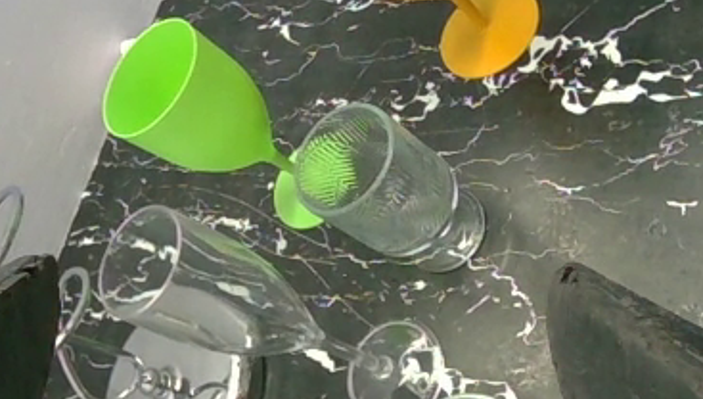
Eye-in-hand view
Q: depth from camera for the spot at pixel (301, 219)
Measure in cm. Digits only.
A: 61.4
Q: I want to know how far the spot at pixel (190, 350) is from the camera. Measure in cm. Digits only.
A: 60.3
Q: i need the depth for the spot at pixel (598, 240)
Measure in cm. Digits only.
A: 47.2
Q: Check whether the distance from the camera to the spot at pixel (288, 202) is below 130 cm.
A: yes
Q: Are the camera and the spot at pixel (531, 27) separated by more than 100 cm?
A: no
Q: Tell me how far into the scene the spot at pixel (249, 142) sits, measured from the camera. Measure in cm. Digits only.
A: 53.6
